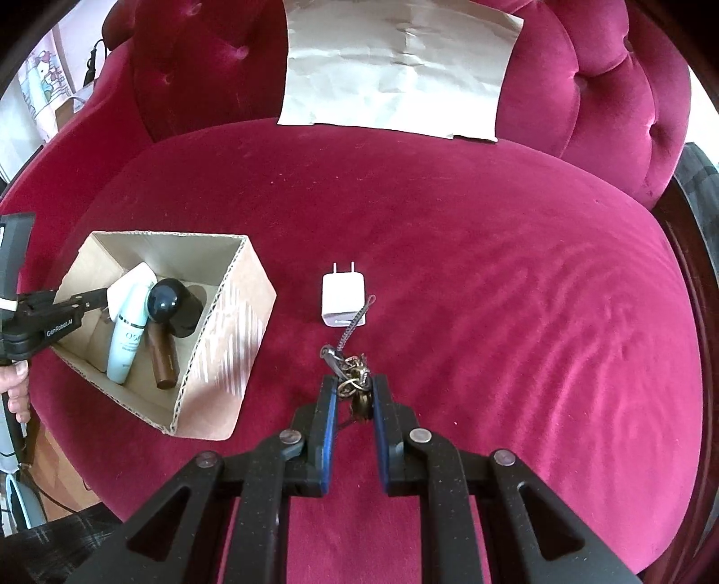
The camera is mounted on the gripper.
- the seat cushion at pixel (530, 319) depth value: 182 mm.
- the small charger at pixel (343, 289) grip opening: 27 mm.
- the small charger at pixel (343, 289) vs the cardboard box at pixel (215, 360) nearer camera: The cardboard box.
